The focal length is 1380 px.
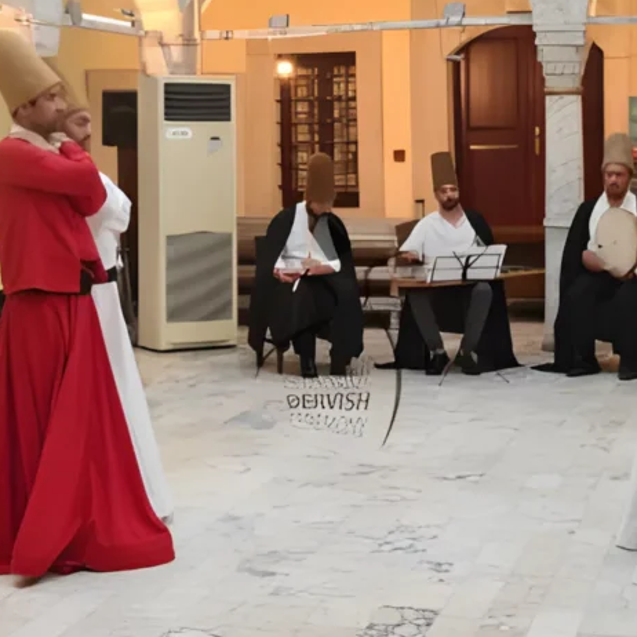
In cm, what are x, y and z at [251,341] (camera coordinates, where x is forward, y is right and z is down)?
(856, -41, 14)

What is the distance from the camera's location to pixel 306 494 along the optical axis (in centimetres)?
553

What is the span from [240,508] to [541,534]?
117cm

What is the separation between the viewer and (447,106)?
12.5 m

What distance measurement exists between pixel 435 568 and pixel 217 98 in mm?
5465

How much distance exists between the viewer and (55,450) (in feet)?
14.1

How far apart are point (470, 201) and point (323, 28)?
326 cm

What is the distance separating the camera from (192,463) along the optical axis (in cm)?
612

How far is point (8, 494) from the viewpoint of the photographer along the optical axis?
14.4 feet

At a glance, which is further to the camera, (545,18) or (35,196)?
(545,18)

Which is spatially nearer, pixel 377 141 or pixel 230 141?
pixel 230 141

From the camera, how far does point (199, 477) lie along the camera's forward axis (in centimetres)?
585

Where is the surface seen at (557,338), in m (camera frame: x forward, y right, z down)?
(8.41, 1.45, 0.12)

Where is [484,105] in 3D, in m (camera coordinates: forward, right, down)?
(12.66, 1.52, -1.95)

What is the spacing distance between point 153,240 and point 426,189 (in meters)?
3.97

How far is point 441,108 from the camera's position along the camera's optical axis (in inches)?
491

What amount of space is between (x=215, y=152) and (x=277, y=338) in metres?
1.66

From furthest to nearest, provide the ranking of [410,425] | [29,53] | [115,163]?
[115,163]
[410,425]
[29,53]

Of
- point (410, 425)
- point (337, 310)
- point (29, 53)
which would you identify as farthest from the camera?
point (337, 310)

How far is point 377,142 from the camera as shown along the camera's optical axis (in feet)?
42.1

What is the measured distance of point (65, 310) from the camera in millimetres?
4416

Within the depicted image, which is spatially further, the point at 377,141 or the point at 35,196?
the point at 377,141

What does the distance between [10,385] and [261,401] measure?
332 cm
